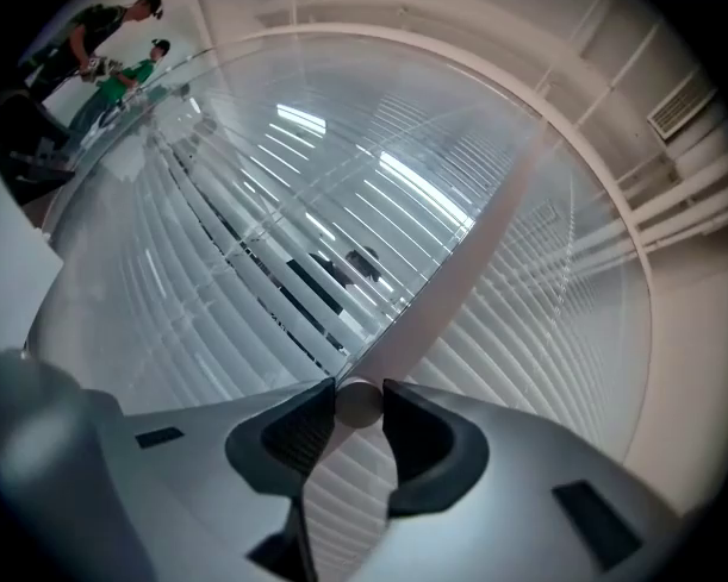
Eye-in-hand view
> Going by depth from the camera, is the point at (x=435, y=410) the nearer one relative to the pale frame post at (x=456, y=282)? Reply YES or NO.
YES
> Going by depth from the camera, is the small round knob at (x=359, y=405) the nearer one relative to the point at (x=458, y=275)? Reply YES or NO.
YES
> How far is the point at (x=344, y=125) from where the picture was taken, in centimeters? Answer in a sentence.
The z-distance from the camera to the point at (x=344, y=125) is 21.5 centimeters.
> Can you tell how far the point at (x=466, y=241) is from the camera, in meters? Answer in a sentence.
The point at (x=466, y=241) sits 0.154 meters from the camera.
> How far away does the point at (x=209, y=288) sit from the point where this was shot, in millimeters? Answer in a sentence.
The depth of the point at (x=209, y=288) is 142 millimeters.
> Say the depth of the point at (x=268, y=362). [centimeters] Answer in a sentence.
Measured from the camera, the point at (x=268, y=362) is 13.3 centimeters away.
